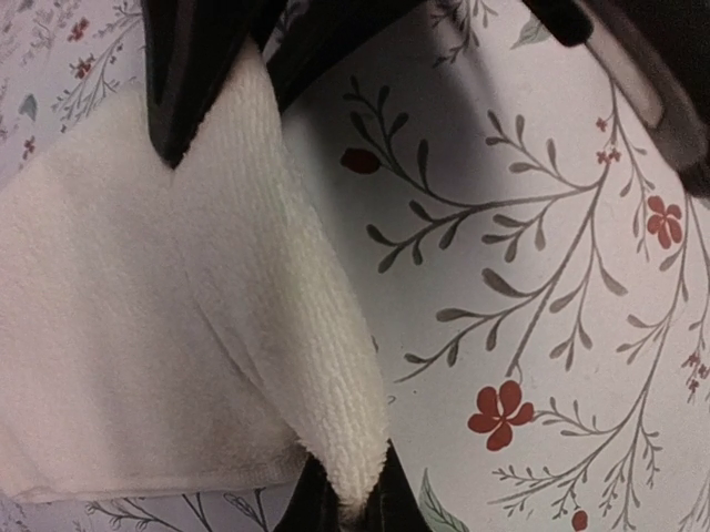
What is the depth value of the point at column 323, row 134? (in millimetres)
About 109 millimetres.
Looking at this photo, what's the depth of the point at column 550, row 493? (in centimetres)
Roughly 8.8 centimetres.
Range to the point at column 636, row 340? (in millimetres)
Approximately 87 millimetres.
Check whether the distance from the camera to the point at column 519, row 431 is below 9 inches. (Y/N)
Y
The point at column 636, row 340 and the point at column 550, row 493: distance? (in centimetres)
I'd say 5.2 centimetres.
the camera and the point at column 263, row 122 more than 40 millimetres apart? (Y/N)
Y
